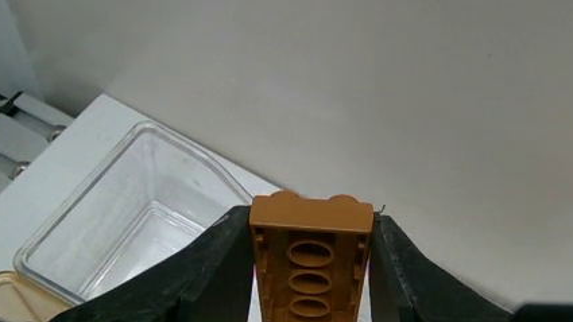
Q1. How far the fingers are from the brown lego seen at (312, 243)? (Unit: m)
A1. 0.005 meters

